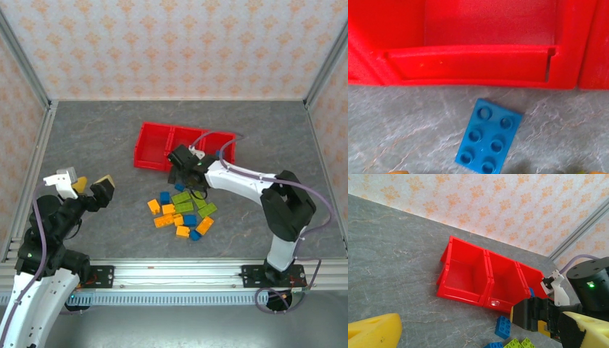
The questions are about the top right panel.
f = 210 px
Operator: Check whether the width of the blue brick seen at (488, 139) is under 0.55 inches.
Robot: No
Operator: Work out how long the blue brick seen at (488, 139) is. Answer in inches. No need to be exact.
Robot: 2
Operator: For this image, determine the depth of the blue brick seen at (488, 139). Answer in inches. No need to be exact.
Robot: 5
